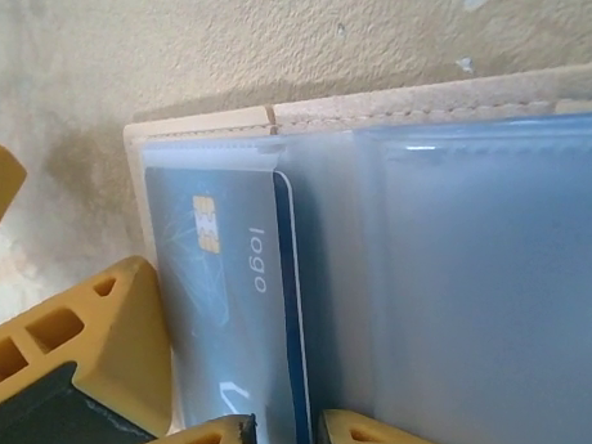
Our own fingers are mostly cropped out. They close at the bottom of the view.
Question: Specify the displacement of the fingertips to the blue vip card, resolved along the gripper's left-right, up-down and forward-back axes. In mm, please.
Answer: left by 13, up by 34, forward by 20

